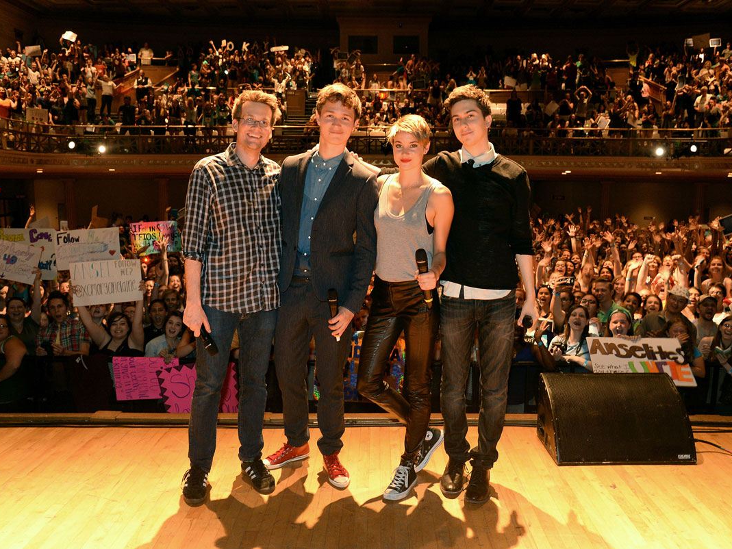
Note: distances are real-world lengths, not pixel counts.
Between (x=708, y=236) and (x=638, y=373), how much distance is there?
6.46 m

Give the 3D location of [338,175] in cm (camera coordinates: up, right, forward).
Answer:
(46, -13, 292)

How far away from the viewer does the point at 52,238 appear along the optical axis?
5.88 meters

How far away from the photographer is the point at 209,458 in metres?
2.97

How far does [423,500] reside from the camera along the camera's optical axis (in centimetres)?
297

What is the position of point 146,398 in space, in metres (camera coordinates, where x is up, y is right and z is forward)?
(-0.80, -1.41, 4.08)

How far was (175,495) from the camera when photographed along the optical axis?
299 cm

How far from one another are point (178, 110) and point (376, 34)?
33.0 feet

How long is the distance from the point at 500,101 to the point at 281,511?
18.4 metres

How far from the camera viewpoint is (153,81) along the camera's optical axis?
21.9m

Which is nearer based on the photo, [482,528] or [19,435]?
[482,528]

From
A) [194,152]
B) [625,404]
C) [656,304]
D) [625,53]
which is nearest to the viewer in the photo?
[625,404]

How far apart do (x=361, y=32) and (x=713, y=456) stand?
74.3 ft

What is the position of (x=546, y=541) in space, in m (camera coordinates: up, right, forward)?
(-1.11, 0.75, 2.64)

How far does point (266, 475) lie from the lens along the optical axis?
3039 mm

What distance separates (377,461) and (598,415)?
1169mm

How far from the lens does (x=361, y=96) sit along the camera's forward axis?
1741 centimetres

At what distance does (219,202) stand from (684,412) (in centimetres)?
256

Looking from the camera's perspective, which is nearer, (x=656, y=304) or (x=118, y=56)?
(x=656, y=304)

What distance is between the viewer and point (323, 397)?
3.08 metres

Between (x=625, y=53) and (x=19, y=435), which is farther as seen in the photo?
(x=625, y=53)

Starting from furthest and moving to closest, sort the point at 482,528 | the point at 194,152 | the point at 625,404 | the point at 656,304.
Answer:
the point at 194,152
the point at 656,304
the point at 625,404
the point at 482,528

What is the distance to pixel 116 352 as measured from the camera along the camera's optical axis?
4.40 metres
